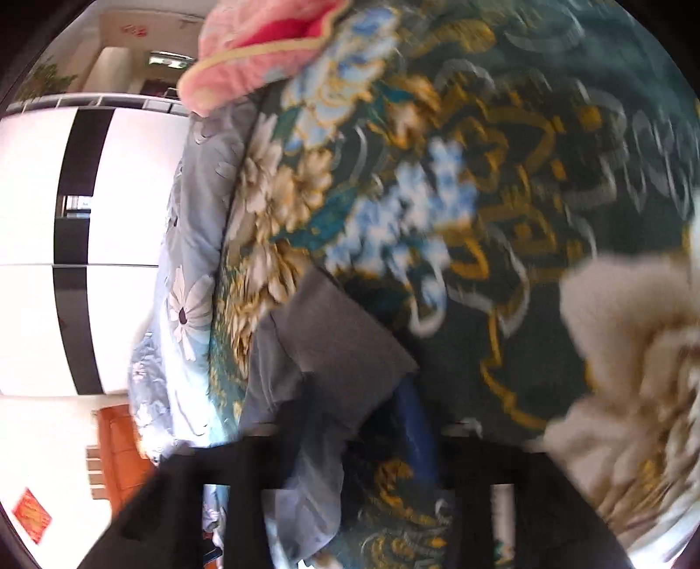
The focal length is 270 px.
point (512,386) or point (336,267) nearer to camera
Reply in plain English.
Point (512,386) is closer.
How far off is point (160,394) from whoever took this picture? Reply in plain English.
1.078 m.
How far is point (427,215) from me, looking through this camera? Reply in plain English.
It's 0.144 m away.
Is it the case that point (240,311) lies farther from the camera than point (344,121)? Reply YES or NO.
YES.
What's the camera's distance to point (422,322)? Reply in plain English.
Roughly 0.150 m from the viewpoint.
